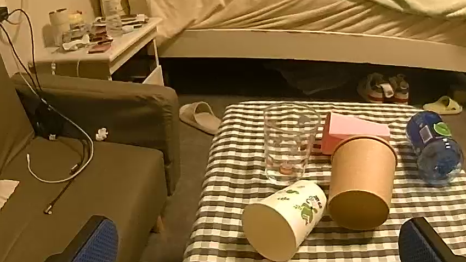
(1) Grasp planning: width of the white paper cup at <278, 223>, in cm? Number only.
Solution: 5.9
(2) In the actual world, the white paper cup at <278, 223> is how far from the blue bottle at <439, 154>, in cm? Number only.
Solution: 26.1
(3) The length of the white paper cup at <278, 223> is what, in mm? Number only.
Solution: 93
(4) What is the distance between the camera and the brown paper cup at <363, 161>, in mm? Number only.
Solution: 377
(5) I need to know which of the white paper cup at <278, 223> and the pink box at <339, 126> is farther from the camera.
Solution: pink box
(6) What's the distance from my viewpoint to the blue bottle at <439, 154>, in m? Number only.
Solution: 0.425
